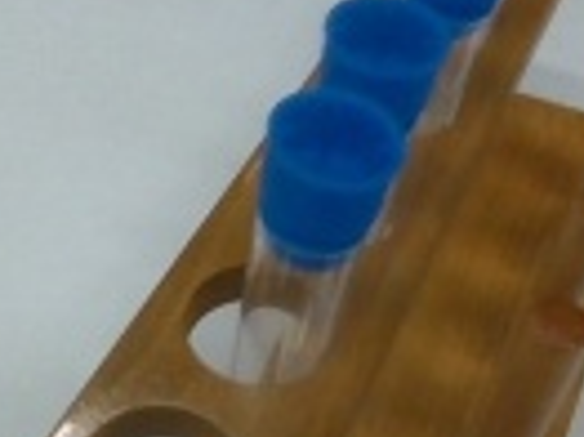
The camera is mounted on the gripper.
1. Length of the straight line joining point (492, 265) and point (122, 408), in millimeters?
140
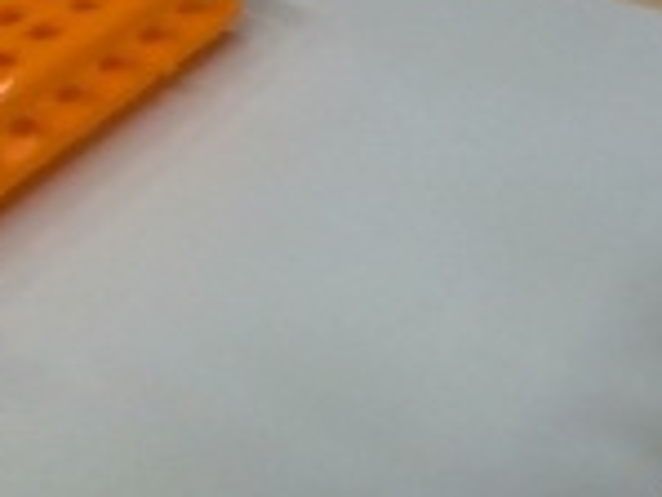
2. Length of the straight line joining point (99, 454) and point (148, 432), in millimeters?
15
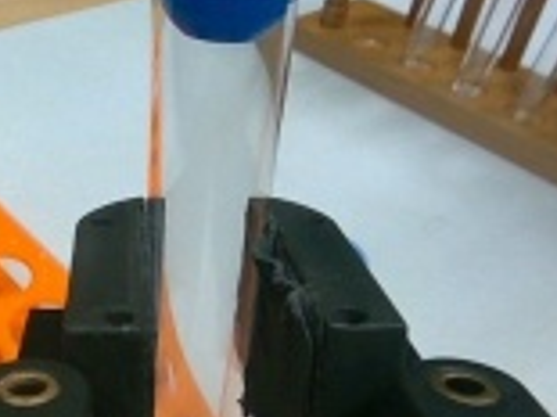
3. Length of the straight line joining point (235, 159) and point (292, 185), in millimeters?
274
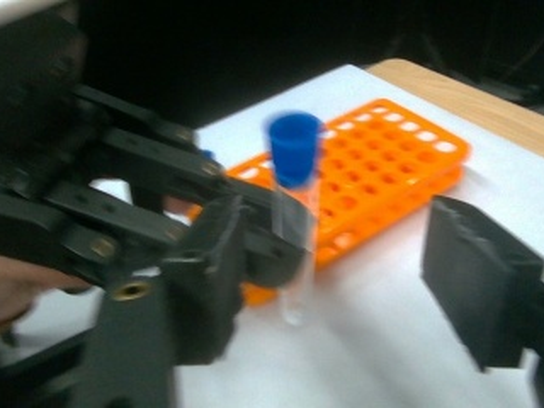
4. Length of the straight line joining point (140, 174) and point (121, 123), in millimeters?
28
